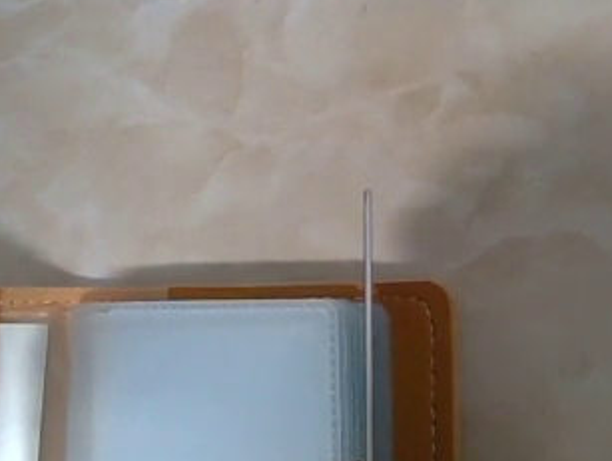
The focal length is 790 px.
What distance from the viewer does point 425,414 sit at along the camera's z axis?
0.140m

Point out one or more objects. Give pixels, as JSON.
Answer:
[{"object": "thin card", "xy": [367, 308]}]

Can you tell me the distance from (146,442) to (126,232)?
4.5 centimetres

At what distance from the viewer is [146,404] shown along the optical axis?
15.8cm

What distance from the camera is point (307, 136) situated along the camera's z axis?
15.9cm

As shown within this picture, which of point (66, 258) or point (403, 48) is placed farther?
point (66, 258)

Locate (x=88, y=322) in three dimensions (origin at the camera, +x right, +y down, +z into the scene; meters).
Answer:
(-0.044, 0.019, 0.164)

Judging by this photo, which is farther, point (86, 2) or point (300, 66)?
point (86, 2)

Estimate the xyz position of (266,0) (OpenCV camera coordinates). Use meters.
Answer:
(-0.008, -0.049, 0.166)

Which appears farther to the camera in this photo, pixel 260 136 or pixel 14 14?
pixel 14 14

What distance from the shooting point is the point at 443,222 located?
14.5cm

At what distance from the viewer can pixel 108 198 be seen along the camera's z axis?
0.579 ft

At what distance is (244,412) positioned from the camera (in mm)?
150

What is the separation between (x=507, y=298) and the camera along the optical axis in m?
0.139

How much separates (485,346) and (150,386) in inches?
2.61

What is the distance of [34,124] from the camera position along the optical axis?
187 millimetres

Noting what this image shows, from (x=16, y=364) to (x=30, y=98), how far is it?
0.063 meters

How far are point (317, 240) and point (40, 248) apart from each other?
6.8 cm
